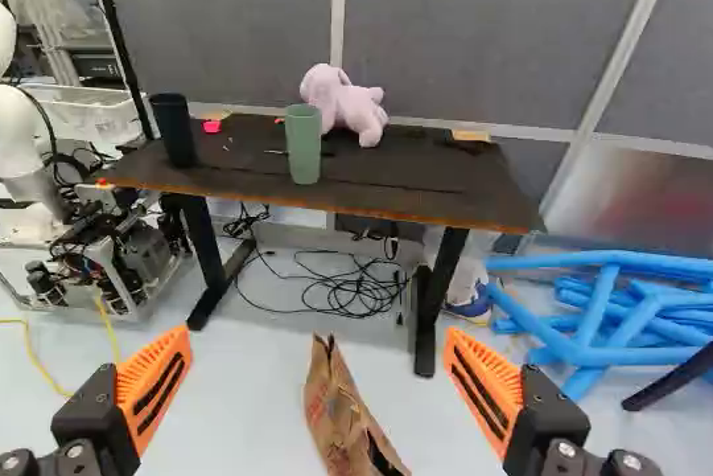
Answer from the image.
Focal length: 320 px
Would you mind estimating how wide the green cup at pixel 301,117 is?
76 mm
Give me a length estimate for the green cup at pixel 301,117.
178 mm
If you stretched a string from the green cup at pixel 301,117 straight to the brown bag at pixel 354,467, how long would it be?
826 mm
What distance separates the green cup at pixel 301,117 from the camera?
675 mm
